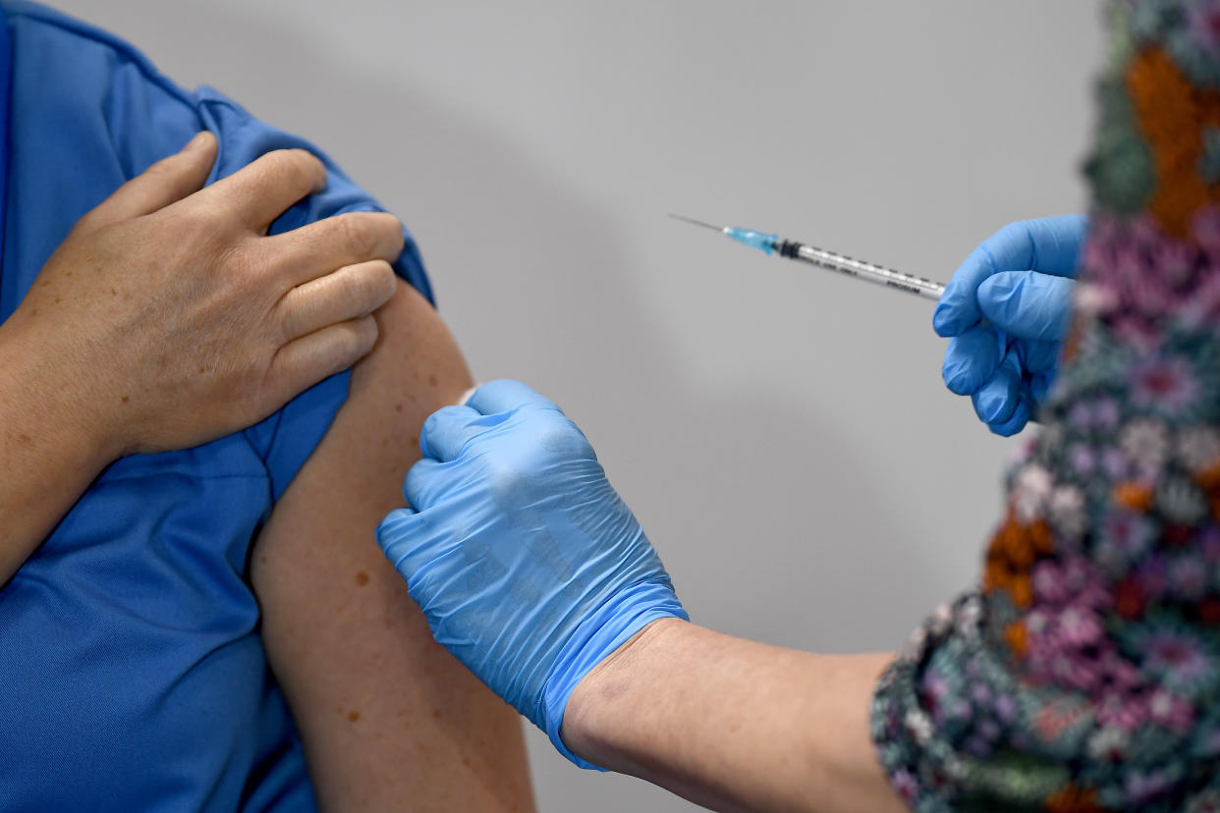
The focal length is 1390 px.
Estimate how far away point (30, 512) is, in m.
0.510
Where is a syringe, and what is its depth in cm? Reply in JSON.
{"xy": [828, 260], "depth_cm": 64.4}
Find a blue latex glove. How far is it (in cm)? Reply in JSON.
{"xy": [524, 550], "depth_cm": 56.2}
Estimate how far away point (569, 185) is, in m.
0.806
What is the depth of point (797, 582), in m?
0.796
